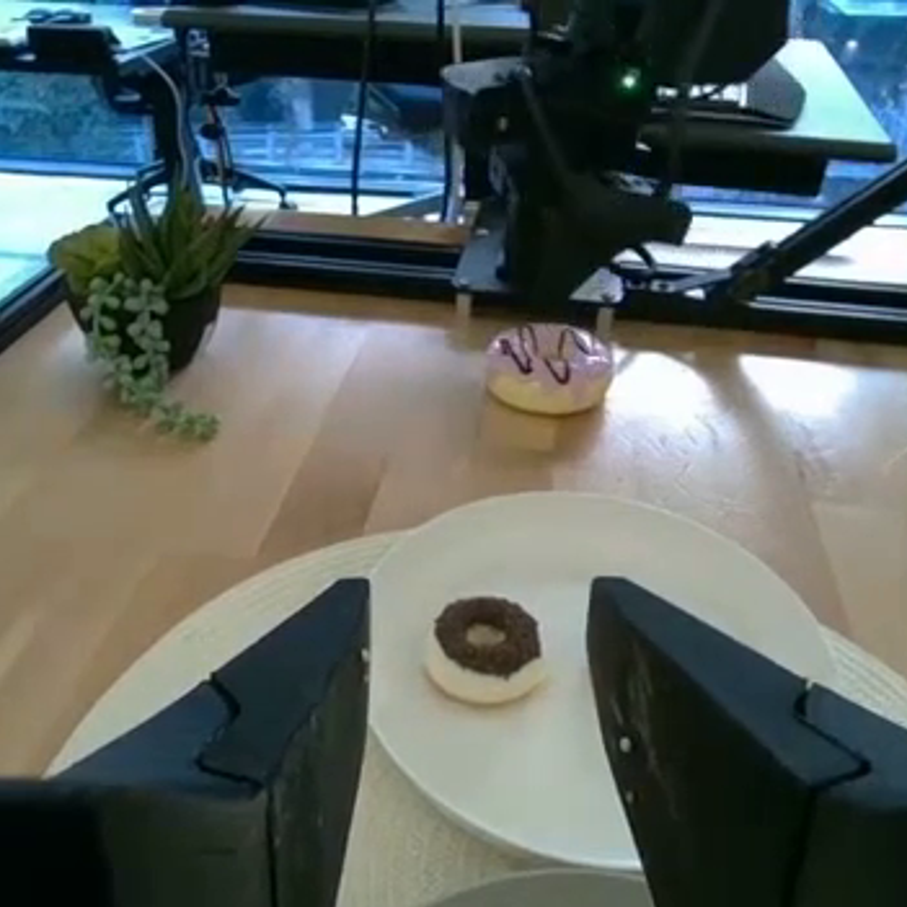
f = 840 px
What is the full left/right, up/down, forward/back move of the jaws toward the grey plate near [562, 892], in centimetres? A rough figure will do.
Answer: right by 4; down by 16; forward by 10
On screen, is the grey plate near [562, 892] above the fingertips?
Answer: no
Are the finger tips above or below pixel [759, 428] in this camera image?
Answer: below
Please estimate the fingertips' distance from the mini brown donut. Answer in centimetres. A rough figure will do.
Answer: 23
